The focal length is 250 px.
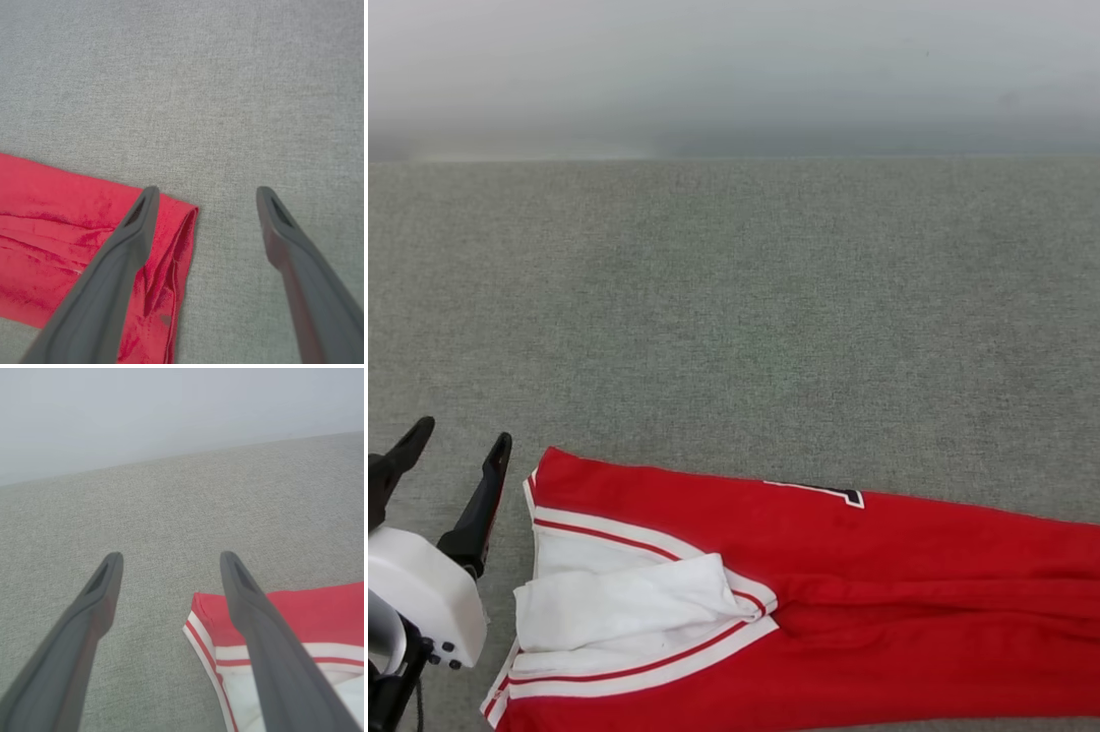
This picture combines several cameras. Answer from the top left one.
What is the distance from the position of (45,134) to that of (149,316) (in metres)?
0.181

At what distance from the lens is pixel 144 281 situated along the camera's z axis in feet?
0.544

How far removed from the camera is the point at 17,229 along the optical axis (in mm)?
204

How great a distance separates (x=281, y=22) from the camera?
0.195 meters

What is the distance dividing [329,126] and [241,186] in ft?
0.243

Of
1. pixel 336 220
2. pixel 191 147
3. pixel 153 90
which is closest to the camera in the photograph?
pixel 336 220

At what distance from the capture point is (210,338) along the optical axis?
15.6 centimetres

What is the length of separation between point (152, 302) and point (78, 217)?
84 millimetres

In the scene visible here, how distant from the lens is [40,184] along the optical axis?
208mm

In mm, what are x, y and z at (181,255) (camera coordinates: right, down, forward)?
(0, 50, 169)

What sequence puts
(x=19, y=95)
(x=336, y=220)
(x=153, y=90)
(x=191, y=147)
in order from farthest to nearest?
(x=19, y=95) → (x=153, y=90) → (x=191, y=147) → (x=336, y=220)

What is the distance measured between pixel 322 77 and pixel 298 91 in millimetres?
20

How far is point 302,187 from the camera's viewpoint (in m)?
0.157

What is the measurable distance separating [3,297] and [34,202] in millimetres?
77

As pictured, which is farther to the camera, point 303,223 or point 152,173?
point 152,173

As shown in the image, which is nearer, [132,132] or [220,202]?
[220,202]

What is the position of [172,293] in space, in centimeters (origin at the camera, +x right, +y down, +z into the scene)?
(-0.6, 7.3, 16.4)

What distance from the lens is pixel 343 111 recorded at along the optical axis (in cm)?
16.2

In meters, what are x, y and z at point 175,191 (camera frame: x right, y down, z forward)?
(-0.005, 0.007, 0.183)

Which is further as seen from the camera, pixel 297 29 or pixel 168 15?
pixel 168 15

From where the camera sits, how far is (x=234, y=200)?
0.168m

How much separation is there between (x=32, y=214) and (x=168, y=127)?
0.130 metres

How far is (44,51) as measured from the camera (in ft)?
0.894
